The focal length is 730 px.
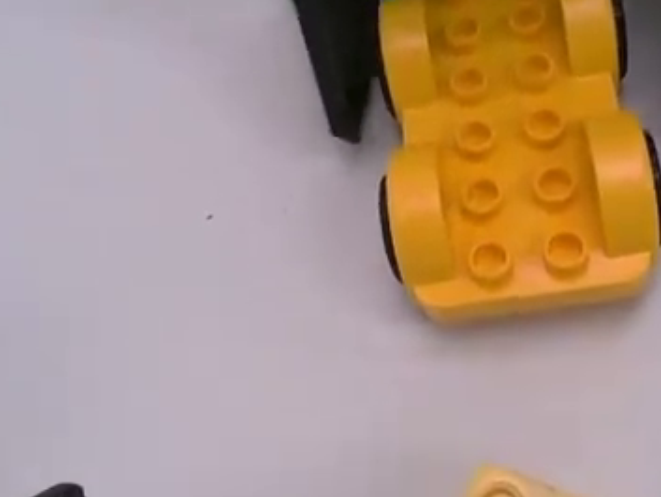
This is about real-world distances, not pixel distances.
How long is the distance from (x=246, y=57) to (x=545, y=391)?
139mm

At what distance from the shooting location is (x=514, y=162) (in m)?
0.164

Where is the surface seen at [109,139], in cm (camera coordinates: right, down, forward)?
(-6.6, -3.3, 23.5)

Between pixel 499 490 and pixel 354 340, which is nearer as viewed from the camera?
pixel 499 490

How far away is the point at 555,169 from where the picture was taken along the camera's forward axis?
15.7cm

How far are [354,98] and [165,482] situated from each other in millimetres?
106

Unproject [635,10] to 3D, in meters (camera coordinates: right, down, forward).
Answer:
(0.086, -0.067, 0.196)

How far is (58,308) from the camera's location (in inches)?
8.37

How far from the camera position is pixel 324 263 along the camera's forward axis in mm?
192

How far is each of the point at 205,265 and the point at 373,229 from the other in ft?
0.154

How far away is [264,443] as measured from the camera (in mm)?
176

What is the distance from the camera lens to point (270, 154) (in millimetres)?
213

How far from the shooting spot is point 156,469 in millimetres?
182

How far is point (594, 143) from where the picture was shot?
0.483 ft

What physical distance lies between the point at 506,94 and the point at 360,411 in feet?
0.273

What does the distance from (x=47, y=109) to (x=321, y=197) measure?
0.104m

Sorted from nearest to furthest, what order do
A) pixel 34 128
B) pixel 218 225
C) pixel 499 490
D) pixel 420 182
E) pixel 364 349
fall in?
pixel 499 490, pixel 420 182, pixel 364 349, pixel 218 225, pixel 34 128

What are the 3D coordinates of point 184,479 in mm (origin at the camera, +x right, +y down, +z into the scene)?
(-34, 54, 178)

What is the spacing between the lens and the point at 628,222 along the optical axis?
0.143 metres

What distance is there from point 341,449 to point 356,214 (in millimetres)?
61

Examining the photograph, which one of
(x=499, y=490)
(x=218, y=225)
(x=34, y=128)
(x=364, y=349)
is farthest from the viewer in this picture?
(x=34, y=128)

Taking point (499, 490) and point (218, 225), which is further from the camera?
point (218, 225)

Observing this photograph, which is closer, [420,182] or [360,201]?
[420,182]
